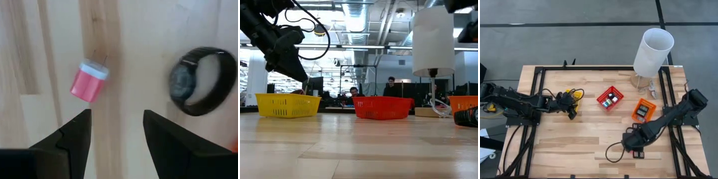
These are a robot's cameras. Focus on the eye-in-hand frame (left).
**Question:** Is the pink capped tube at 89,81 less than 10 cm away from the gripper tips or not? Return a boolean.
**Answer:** True

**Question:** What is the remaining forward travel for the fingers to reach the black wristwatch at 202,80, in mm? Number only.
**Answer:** 70

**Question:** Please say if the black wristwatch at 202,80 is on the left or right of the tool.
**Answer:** right

